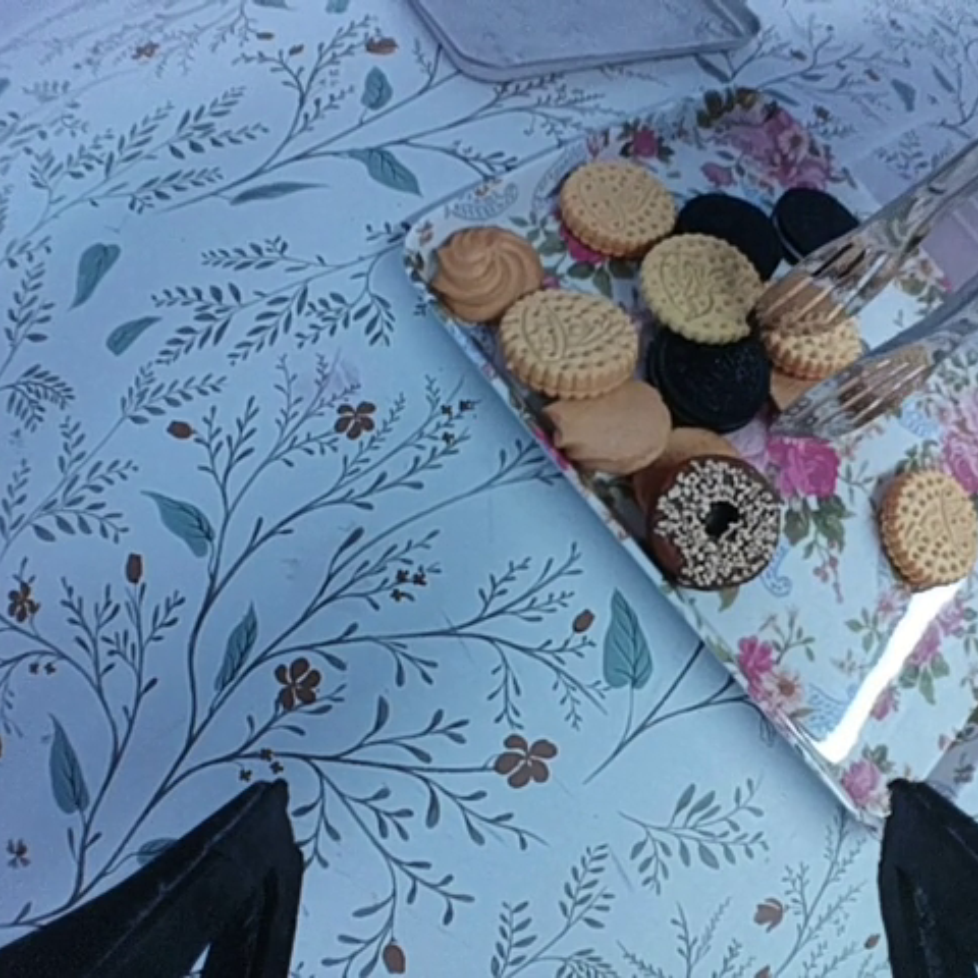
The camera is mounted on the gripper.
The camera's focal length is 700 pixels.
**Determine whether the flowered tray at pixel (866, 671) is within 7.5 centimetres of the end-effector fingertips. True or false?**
false

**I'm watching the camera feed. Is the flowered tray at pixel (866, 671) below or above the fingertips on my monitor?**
above

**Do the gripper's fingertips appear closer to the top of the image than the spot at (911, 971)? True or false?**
true

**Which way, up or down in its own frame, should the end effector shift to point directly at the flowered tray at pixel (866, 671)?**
down

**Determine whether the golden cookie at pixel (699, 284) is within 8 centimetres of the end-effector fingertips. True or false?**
false

